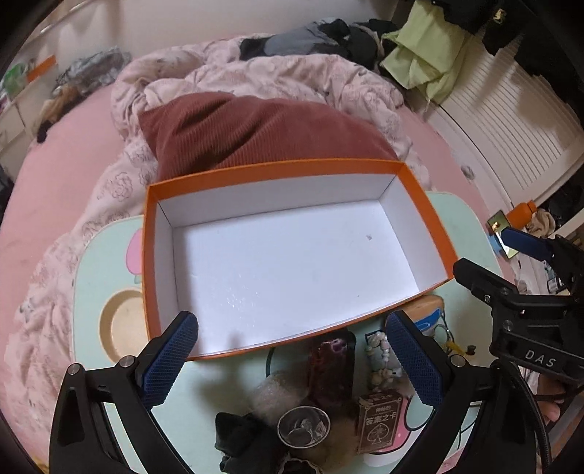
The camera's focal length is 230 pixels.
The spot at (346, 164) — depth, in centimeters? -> 18.8 cm.
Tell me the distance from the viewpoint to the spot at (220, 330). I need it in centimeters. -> That's 16.8 cm.
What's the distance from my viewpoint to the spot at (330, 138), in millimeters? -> About 242 mm.
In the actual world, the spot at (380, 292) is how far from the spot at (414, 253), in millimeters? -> Roughly 58 mm in a straight line.
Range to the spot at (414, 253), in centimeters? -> I'd estimate 21.1 cm.
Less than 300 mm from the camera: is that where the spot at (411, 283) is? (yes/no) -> yes
